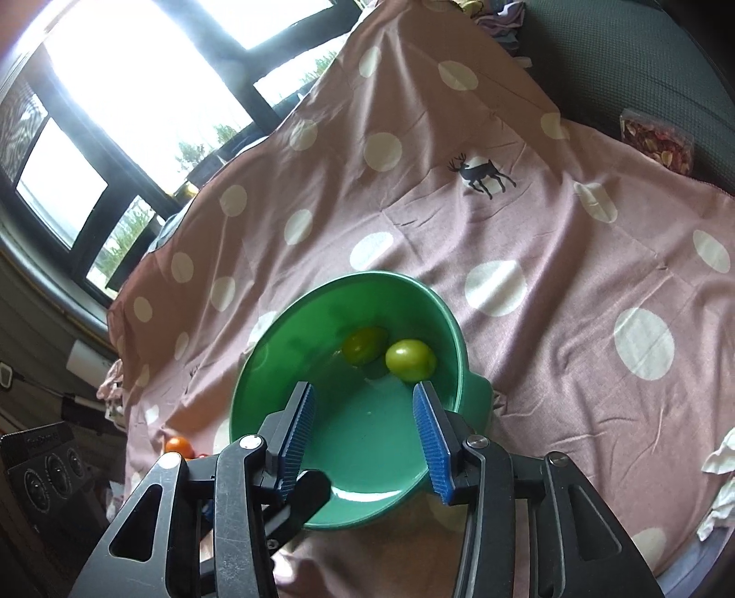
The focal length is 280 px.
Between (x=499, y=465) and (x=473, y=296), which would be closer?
(x=499, y=465)

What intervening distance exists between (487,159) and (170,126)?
4.216ft

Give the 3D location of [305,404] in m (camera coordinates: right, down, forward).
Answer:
(-0.024, 0.035, 0.106)

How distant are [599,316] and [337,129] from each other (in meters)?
0.502

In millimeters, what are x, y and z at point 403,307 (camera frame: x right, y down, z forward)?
(31, -7, 241)

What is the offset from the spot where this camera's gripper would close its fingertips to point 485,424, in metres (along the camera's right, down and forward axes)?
(0.063, 0.022, 0.005)

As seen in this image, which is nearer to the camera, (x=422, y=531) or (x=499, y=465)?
(x=499, y=465)

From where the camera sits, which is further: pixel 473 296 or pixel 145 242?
pixel 145 242

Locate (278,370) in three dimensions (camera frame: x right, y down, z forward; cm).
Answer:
(-9.0, 5.5, 27.8)

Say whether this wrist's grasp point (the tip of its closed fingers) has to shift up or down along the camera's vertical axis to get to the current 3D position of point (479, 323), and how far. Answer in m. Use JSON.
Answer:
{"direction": "up", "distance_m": 0.029}

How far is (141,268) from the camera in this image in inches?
21.38

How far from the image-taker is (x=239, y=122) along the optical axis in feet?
3.063

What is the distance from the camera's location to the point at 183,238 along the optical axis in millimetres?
532

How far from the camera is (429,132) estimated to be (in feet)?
1.202

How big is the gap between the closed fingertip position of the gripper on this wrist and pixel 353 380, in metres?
0.151

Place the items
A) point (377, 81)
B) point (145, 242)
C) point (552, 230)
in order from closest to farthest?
point (552, 230)
point (377, 81)
point (145, 242)

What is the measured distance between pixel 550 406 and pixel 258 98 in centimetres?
128.8

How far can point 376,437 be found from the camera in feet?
0.762

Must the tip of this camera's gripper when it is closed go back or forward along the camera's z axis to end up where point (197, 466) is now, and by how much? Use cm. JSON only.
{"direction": "back", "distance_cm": 6.1}

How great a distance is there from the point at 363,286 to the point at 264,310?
0.253 m

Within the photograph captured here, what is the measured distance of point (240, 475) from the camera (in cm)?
6.2

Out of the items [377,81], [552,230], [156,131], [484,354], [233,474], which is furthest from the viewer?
[156,131]

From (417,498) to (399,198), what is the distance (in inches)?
15.55

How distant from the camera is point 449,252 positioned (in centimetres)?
30.4

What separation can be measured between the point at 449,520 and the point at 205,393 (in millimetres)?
368

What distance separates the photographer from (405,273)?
32.8 cm

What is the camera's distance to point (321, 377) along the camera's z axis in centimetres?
29.4
